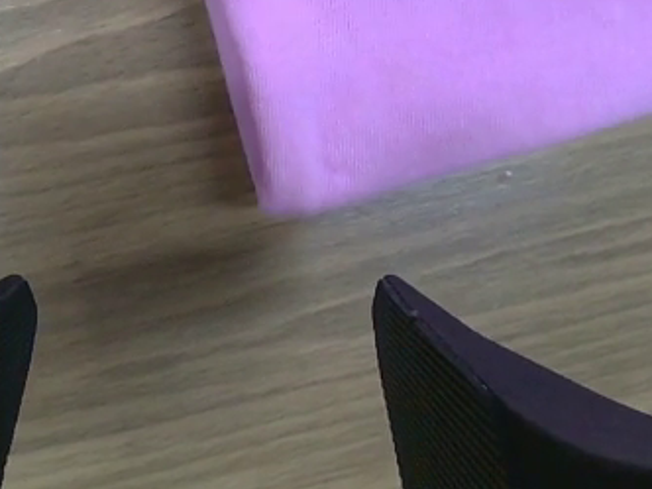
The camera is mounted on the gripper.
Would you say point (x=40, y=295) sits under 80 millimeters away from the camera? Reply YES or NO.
NO.
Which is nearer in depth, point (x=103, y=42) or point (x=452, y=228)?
Point (x=103, y=42).
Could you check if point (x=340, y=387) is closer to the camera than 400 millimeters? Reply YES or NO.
YES.
